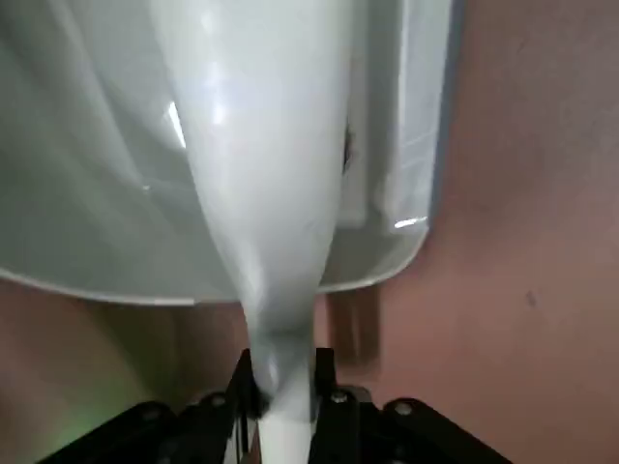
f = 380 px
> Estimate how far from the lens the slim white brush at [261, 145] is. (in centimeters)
8.9 centimeters
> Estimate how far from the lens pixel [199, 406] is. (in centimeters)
10.7 centimeters
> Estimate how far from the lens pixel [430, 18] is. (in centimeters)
12.6 centimeters
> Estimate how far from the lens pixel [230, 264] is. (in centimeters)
10.9 centimeters
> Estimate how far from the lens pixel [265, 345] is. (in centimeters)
12.0 centimeters
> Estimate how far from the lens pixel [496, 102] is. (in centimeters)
13.3 centimeters
